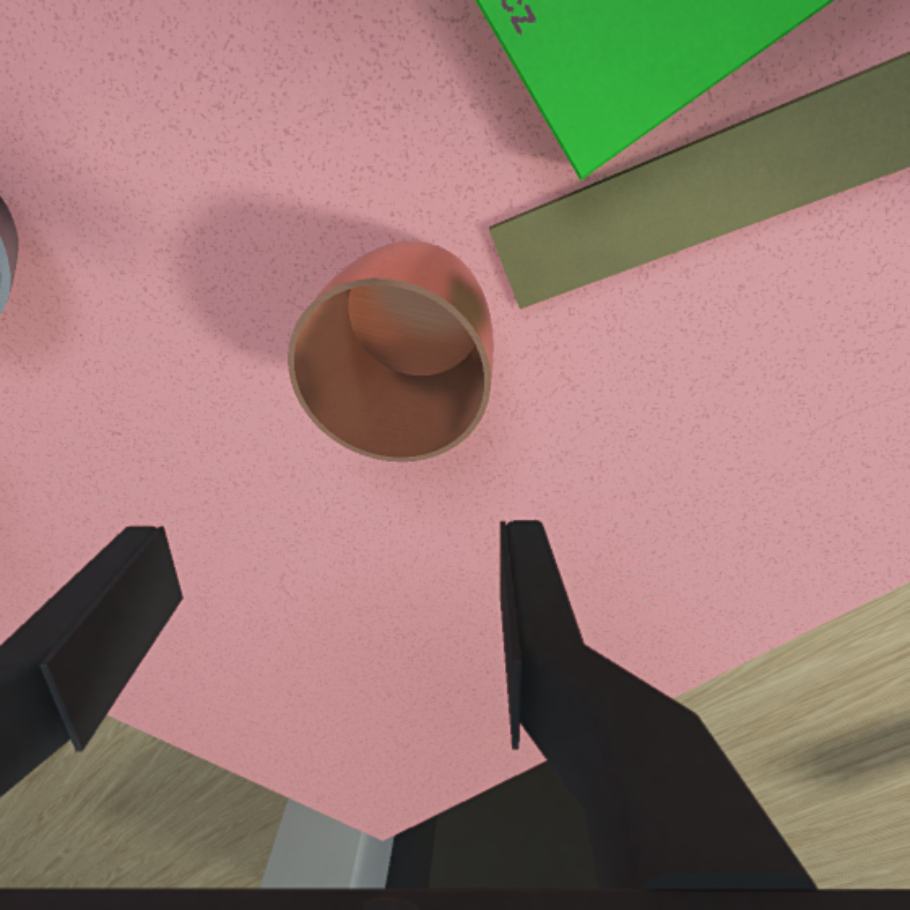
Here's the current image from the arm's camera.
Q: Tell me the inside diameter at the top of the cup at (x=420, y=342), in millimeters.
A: 52 millimeters
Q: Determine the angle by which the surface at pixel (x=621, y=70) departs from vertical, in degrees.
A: 90°
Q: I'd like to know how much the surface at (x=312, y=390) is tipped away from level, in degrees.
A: 89°
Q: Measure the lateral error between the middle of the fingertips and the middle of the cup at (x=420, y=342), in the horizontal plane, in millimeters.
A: 7 millimeters
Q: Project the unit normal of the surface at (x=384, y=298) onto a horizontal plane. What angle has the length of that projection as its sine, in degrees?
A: 0°
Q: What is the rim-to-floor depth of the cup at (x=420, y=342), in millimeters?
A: 44 millimeters
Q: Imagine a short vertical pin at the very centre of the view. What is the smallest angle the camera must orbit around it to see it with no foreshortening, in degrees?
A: 54°
